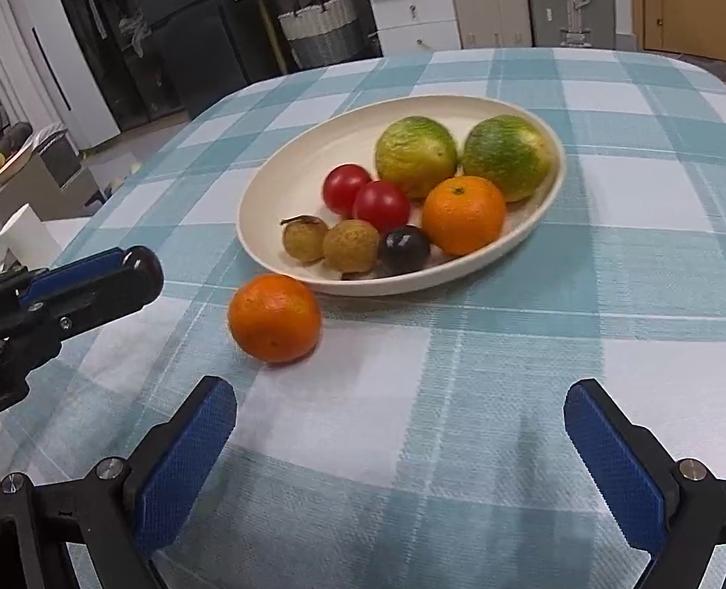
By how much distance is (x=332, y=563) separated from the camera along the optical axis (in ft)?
0.412

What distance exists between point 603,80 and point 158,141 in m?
2.739

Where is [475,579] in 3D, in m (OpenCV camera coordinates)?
(0.036, 0.098, 0.109)

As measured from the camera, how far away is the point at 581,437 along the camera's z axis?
0.313 ft

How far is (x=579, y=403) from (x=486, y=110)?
9.63 inches

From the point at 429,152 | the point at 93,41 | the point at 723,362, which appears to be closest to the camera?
the point at 723,362

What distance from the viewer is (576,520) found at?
11.1 centimetres

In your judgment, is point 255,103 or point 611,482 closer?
point 611,482

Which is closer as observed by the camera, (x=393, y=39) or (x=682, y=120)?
(x=682, y=120)

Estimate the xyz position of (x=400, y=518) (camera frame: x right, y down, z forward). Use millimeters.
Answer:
(12, 82, 132)

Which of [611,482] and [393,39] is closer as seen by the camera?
[611,482]

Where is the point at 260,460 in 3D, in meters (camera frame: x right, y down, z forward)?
(-0.045, 0.072, 0.162)

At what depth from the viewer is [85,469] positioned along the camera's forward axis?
179 mm

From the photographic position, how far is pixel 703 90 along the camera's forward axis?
0.270 metres

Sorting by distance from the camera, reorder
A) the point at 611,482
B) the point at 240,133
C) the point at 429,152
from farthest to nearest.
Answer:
the point at 240,133, the point at 429,152, the point at 611,482

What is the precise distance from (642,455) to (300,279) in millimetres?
155

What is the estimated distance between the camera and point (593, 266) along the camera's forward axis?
0.179m

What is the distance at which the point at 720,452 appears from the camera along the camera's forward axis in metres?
0.101

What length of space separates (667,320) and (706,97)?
31.7 cm

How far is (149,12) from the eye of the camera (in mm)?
1684

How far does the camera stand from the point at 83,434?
197 mm

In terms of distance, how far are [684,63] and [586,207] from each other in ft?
1.216

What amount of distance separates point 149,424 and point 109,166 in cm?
297.0
